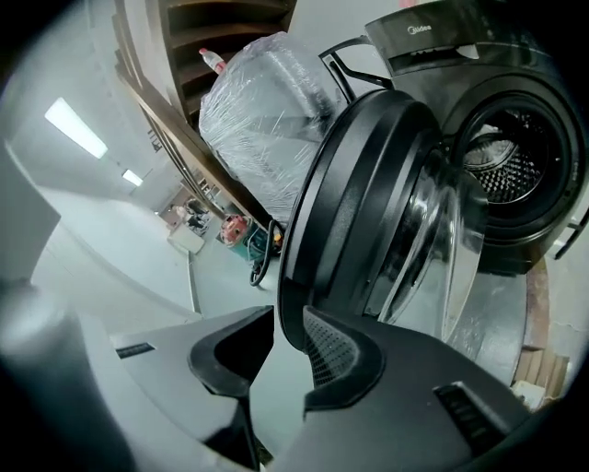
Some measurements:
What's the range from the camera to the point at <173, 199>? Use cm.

374 cm.

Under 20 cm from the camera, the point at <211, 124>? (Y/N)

N.

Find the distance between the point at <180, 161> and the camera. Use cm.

135 cm.

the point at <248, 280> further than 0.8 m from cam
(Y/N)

Y.

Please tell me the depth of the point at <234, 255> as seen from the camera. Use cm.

161 cm.

